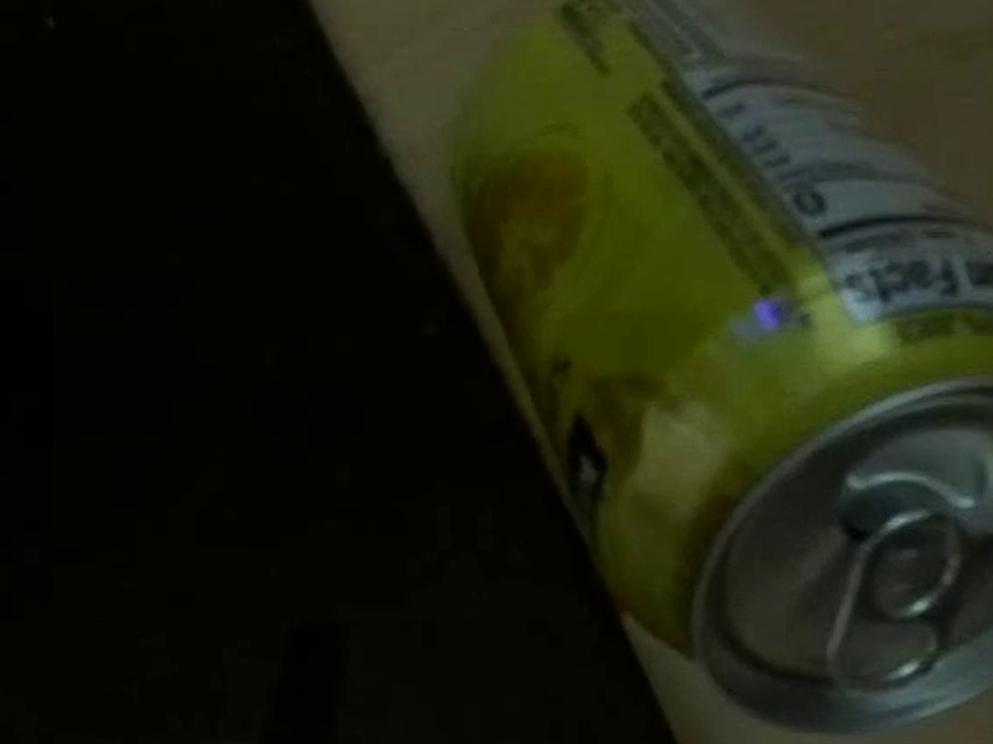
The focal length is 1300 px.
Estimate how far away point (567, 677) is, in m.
0.33
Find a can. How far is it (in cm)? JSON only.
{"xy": [811, 364], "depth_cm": 13.9}
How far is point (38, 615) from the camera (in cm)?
28.7
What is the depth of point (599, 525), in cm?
16.3
